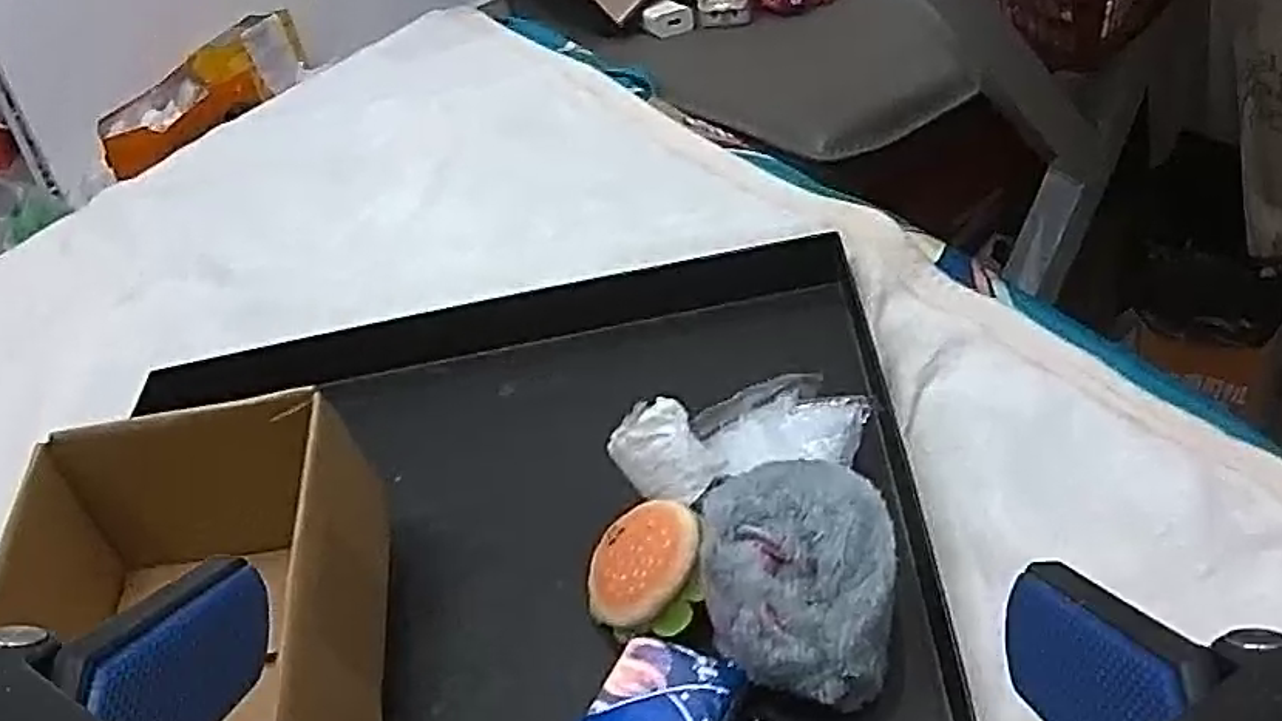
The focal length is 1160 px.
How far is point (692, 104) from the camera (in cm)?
86.2
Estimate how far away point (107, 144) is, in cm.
151.5
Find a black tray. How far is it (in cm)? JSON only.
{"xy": [485, 411], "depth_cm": 59.6}
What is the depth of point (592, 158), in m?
0.78
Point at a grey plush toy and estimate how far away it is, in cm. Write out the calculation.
Pixel: (794, 536)
Edges: (797, 462), (797, 693)
Size in the image = 693 - 462 = 231 px
True size ~ 8.6 cm
Depth = focal length * true size / size in the image = 1160 * 8.6 / 231 = 43.2 cm
